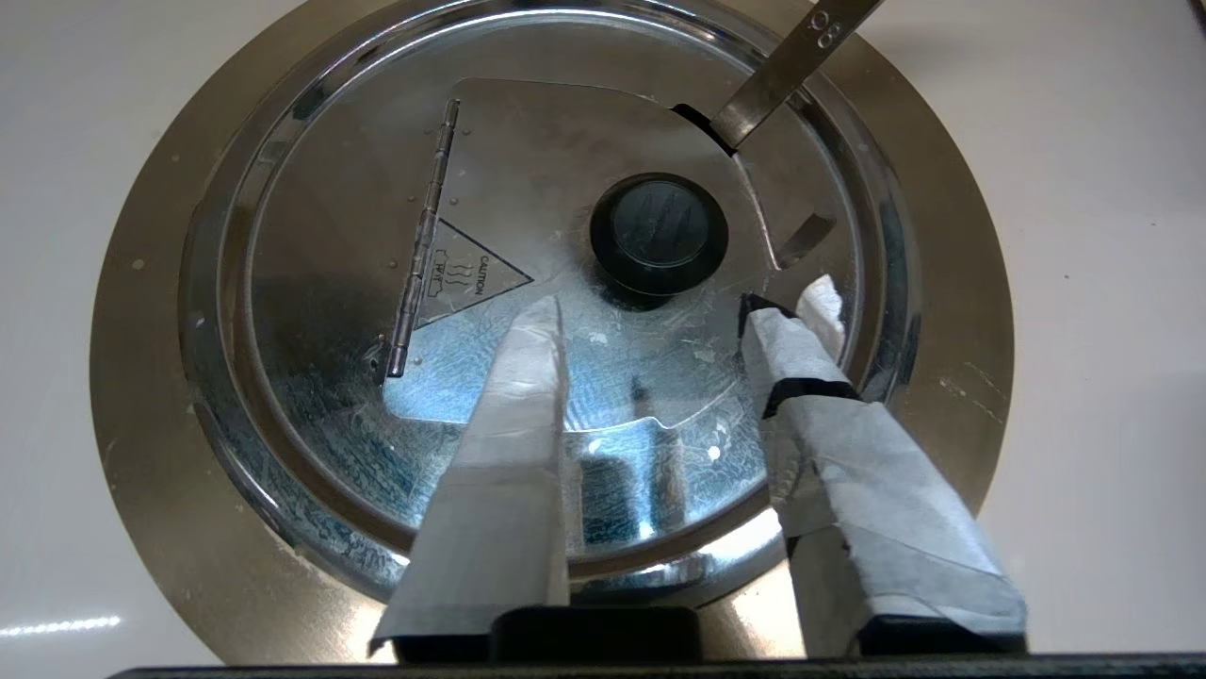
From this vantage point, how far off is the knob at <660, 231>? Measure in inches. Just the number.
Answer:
7.7
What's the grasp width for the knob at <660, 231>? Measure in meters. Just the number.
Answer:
0.044
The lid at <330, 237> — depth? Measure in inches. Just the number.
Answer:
7.8
